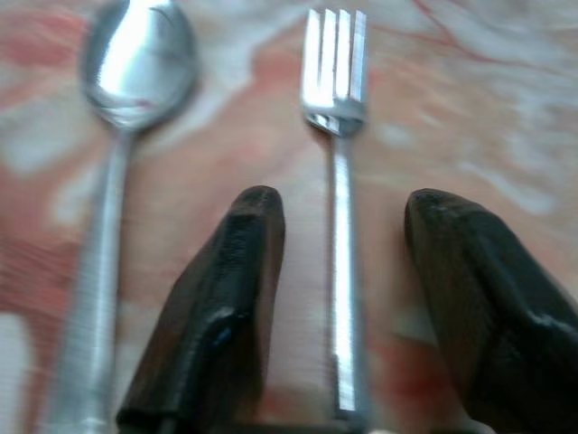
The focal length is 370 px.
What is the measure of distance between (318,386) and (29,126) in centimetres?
12.3

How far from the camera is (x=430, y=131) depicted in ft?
0.436

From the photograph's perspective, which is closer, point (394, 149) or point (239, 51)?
point (394, 149)

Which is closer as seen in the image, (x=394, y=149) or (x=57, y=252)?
(x=57, y=252)

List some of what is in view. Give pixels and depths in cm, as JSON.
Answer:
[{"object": "fork", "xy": [339, 207], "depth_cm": 10.8}]

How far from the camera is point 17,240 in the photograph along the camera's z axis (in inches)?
3.83

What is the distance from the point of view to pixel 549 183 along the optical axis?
0.405ft

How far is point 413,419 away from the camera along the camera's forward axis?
7.9cm

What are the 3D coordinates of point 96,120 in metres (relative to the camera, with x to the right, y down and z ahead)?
(-0.066, -0.032, 0.124)

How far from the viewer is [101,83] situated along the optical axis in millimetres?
116

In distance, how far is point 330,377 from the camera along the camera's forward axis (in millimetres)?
83

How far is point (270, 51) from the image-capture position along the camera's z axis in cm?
14.8

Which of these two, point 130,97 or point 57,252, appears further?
point 130,97

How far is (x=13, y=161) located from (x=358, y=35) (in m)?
0.136

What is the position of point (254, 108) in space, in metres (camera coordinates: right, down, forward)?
(-0.013, -0.038, 0.133)

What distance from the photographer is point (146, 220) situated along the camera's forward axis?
0.343 feet

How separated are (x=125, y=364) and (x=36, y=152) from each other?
0.077m

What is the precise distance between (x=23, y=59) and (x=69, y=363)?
0.121 metres
